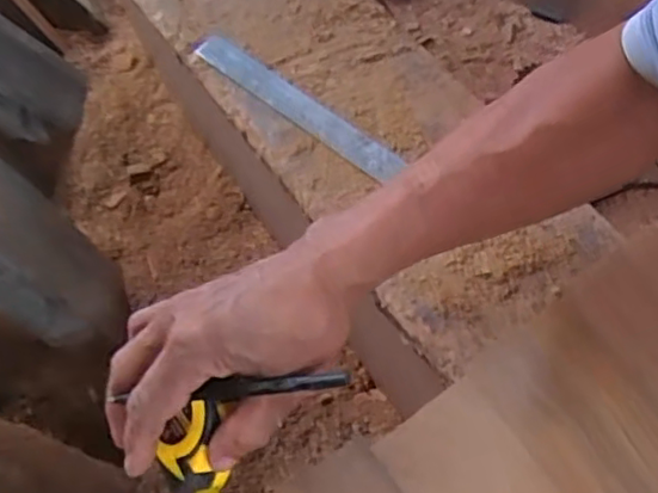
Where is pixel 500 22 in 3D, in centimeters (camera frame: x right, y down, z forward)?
(36.4, -47.2, 150.2)

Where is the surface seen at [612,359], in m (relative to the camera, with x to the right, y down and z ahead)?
(0.178, 0.071, 0.441)

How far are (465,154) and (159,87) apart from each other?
3.410ft

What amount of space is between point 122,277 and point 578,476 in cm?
87.7

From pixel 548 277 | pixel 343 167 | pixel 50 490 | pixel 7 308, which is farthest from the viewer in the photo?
pixel 7 308

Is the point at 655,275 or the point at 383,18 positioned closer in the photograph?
the point at 655,275

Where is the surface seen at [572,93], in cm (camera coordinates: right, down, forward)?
(13.6, -8.5, 39.2)

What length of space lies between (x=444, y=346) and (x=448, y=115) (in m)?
0.210

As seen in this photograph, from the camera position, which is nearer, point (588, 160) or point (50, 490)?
point (588, 160)

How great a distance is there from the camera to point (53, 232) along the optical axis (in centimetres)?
102.6

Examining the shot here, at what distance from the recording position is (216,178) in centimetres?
120.9

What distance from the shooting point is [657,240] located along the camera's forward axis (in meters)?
0.476

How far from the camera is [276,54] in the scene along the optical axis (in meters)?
0.666

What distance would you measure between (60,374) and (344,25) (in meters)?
0.620

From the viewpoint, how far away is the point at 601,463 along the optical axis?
414 millimetres

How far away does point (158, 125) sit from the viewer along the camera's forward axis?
4.353ft

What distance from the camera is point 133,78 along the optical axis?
1.391 metres

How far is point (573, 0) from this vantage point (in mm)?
1422

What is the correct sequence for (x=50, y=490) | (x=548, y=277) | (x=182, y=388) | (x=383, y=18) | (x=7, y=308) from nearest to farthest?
(x=182, y=388) → (x=548, y=277) → (x=383, y=18) → (x=50, y=490) → (x=7, y=308)

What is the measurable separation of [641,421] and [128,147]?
106.6cm

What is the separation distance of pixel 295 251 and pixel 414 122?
0.780ft

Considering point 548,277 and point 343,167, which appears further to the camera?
point 343,167

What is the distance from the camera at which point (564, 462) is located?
1.369 feet
